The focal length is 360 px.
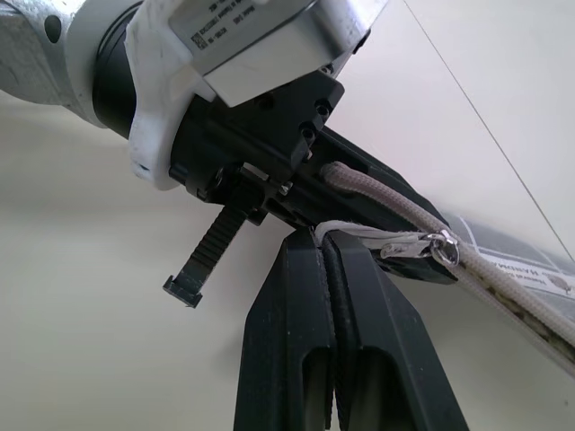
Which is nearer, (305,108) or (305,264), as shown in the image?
(305,264)

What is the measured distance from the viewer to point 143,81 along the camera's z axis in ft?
0.298

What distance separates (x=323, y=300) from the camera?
0.064 m

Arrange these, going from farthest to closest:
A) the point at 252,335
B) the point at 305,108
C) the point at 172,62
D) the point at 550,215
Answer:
the point at 550,215, the point at 305,108, the point at 172,62, the point at 252,335

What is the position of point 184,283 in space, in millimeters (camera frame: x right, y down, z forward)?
(-31, 21, 112)

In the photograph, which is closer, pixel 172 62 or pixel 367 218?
pixel 172 62

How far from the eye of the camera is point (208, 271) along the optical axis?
4.33 inches

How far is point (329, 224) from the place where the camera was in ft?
0.316

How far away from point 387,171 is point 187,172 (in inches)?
2.59

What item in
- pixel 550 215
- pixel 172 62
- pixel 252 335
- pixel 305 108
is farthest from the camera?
pixel 550 215

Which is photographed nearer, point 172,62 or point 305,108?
point 172,62

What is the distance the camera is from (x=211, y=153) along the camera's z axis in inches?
4.20

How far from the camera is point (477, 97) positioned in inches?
11.89

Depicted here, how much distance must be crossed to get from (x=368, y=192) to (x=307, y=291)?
0.174 ft

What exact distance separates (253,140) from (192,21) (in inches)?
1.46

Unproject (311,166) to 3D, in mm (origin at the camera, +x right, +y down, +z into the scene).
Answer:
(9, -16, 118)

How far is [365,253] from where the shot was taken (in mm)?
76

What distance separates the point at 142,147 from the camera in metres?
0.106

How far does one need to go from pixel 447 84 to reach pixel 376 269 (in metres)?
0.287

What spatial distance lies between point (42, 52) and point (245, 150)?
74 millimetres

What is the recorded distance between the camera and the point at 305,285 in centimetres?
6.7

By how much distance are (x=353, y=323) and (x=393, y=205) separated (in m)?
0.055

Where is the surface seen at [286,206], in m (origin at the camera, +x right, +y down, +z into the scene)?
(0.001, -0.003, 0.126)
